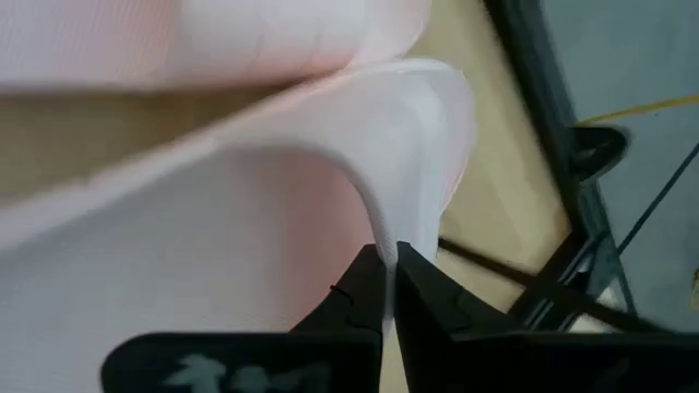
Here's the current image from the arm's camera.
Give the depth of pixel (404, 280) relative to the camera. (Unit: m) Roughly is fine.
0.08
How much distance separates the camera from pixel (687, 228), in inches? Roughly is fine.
102
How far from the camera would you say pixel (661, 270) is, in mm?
2524
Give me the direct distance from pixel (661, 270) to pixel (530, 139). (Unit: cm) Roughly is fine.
309
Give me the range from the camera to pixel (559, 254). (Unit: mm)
366
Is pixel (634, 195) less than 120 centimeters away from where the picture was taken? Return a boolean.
false
